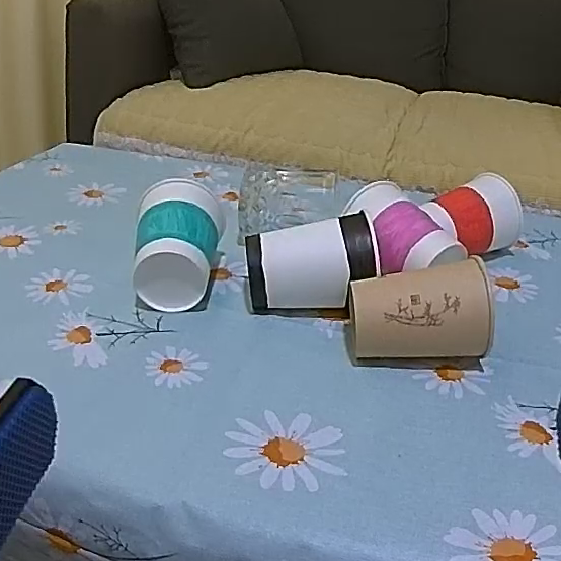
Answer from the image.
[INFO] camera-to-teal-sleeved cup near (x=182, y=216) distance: 0.47 meters
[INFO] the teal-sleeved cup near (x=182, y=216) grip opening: 0.06 meters
